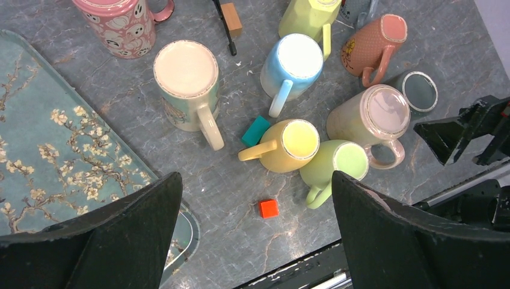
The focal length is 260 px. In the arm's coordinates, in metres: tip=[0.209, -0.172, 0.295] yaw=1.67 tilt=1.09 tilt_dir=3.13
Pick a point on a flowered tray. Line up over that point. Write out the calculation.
Flowered tray: pixel (71, 168)
Where the gripper would land: (221, 190)
Gap right in the picture ≈ -0.220 m
Gap up in the picture ≈ 0.032 m
Picture right, in the arm's axes = (cos(yaw), sin(yaw)) = (cos(1.67), sin(1.67)) = (-0.099, 0.995)
Picture up, in the arm's axes = (-sin(yaw), cos(yaw)) = (-0.995, -0.099)
Move = gap right * picture right + gap up * picture up = -0.220 * (-0.099, 0.995) + 0.032 * (-0.995, -0.099) = (-0.010, -0.222) m
Target = tip + move = (0.209, -0.172) + (-0.010, -0.222) = (0.199, -0.394) m
Length of the move = sqrt((-0.010)^2 + (-0.222)^2) = 0.222 m
Lined up before the move (within 0.02 m)? 0.222 >= 0.02, so no
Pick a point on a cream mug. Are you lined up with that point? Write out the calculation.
Cream mug: pixel (368, 121)
Where the gripper would land: (221, 190)
Gap right in the picture ≈ 0.198 m
Gap up in the picture ≈ 0.093 m
Picture right, in the arm's axes = (cos(yaw), sin(yaw)) = (cos(1.67), sin(1.67)) = (-0.099, 0.995)
Picture up, in the arm's axes = (-sin(yaw), cos(yaw)) = (-0.995, -0.099)
Move = gap right * picture right + gap up * picture up = 0.198 * (-0.099, 0.995) + 0.093 * (-0.995, -0.099) = (-0.112, 0.188) m
Target = tip + move = (0.209, -0.172) + (-0.112, 0.188) = (0.097, 0.016) m
Length of the move = sqrt((-0.112)^2 + 0.188^2) = 0.219 m
Lined up (within 0.02 m)? 0.219 >= 0.02, so no
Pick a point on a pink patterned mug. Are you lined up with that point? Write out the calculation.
Pink patterned mug: pixel (121, 19)
Where the gripper would land: (221, 190)
Gap right in the picture ≈ -0.140 m
Gap up in the picture ≈ 0.214 m
Picture right, in the arm's axes = (cos(yaw), sin(yaw)) = (cos(1.67), sin(1.67)) = (-0.099, 0.995)
Picture up, in the arm's axes = (-sin(yaw), cos(yaw)) = (-0.995, -0.099)
Move = gap right * picture right + gap up * picture up = -0.140 * (-0.099, 0.995) + 0.214 * (-0.995, -0.099) = (-0.199, -0.160) m
Target = tip + move = (0.209, -0.172) + (-0.199, -0.160) = (0.010, -0.332) m
Length of the move = sqrt((-0.199)^2 + (-0.160)^2) = 0.255 m
Lined up (within 0.02 m)? 0.255 >= 0.02, so no
